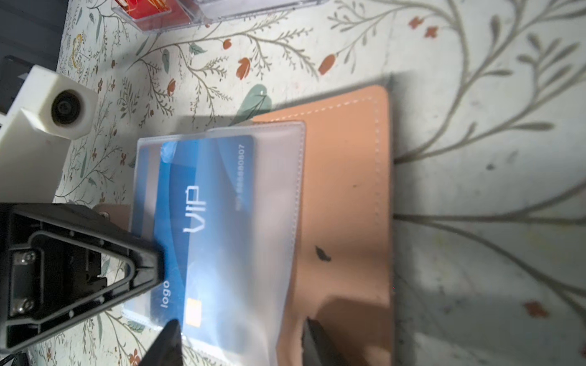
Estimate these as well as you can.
<question>At what distance from the camera does the point at [179, 15] appear (cm)? Round it. Spell it out.</question>
<answer>Eighteen centimetres.</answer>
<question>If you stretched a string from the point at [110, 42] straight to the point at [166, 15], how long would it be (cm)? Round it. Spell it out.</question>
<answer>Sixteen centimetres.</answer>
<question>Give the pixel coordinates of a blue credit card.</question>
<answer>[204, 208]</answer>
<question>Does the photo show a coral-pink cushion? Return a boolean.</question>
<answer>False</answer>
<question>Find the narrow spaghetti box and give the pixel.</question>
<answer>Not in view.</answer>
<question>Can the camera see the tan cover right now? Return a boolean.</question>
<answer>True</answer>
